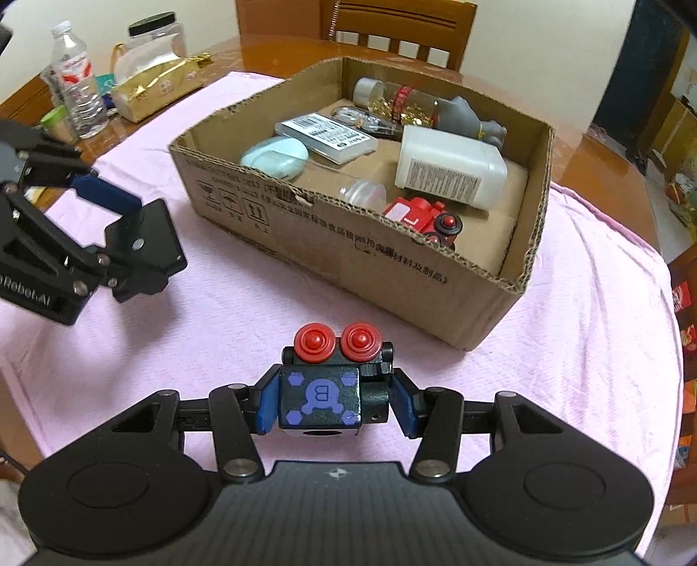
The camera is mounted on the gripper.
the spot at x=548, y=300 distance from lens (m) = 0.220
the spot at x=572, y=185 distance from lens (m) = 0.304
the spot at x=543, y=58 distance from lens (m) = 1.143
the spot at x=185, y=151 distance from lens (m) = 0.190
